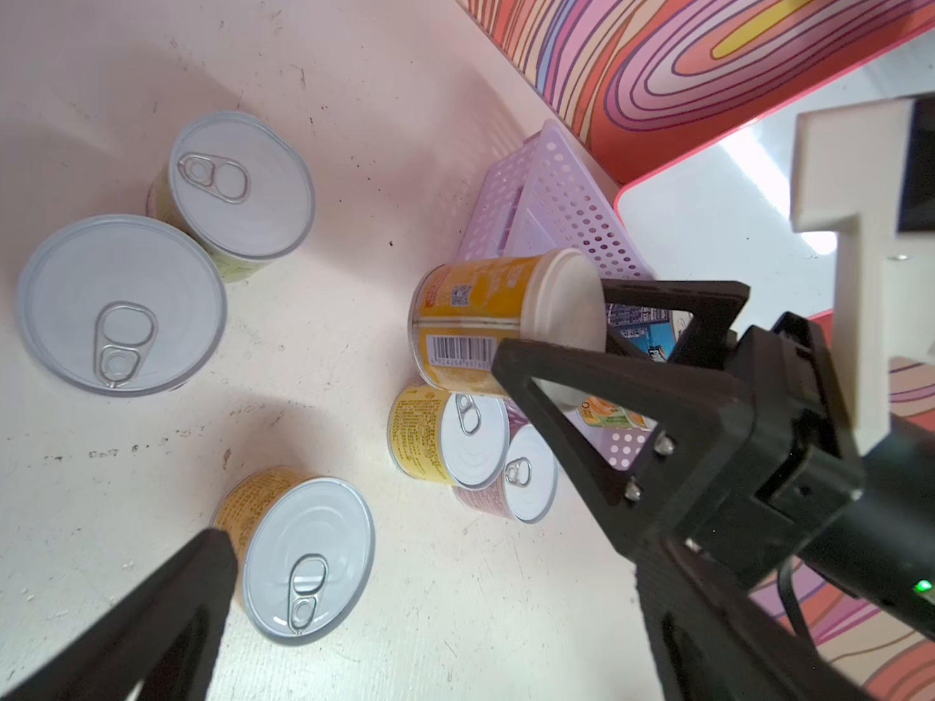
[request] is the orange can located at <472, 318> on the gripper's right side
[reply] yes
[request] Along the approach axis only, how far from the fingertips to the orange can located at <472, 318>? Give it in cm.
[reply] about 11.2 cm
